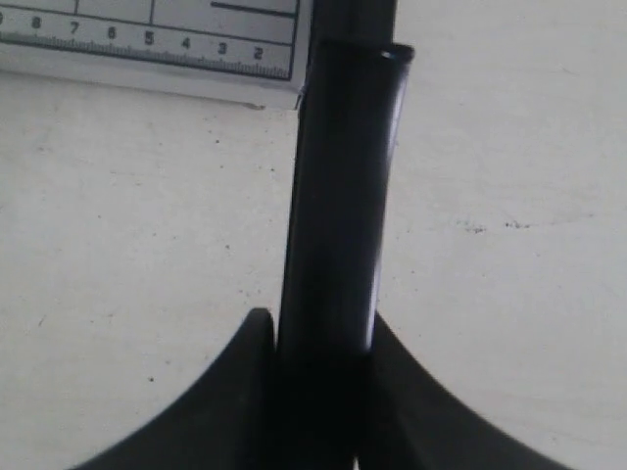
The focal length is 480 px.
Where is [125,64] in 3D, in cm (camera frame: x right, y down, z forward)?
(-5.1, -4.1, 13.4)

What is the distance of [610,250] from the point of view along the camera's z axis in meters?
0.184

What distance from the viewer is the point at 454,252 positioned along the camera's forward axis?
181 mm

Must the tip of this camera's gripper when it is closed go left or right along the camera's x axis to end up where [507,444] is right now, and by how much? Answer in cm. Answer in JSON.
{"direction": "right", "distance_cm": 2.6}

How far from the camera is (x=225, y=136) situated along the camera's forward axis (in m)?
0.174

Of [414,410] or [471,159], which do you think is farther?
[471,159]

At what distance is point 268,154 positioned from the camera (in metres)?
0.175

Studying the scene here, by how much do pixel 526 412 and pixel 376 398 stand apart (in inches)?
5.41

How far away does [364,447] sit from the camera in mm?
64

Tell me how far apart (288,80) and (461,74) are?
0.245ft

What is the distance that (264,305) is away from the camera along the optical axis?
0.584 feet

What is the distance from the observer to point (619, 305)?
0.185 m

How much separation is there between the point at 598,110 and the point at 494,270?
0.070 metres

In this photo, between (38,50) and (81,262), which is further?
(81,262)

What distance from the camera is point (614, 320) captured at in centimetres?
18.5

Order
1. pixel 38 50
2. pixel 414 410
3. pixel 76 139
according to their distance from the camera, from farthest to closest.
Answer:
pixel 76 139 → pixel 38 50 → pixel 414 410

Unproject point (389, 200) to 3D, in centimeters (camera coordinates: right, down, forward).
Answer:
(2.9, -0.5, 17.8)

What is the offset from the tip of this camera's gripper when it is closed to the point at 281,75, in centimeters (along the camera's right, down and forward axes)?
(-0.8, -7.1, 1.6)

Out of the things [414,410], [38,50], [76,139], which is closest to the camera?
[414,410]

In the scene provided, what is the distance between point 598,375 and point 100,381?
0.611 feet

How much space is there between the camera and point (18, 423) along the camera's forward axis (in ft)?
0.575

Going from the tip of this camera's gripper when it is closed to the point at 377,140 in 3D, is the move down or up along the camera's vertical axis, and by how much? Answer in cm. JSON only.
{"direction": "up", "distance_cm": 4.4}

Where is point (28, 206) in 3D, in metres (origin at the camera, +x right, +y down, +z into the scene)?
(-0.100, -0.003, 0.172)

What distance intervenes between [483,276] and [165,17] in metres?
0.139

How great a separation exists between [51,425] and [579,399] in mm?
197

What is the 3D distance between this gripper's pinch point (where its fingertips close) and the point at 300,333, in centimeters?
3.8

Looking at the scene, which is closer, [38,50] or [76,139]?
[38,50]
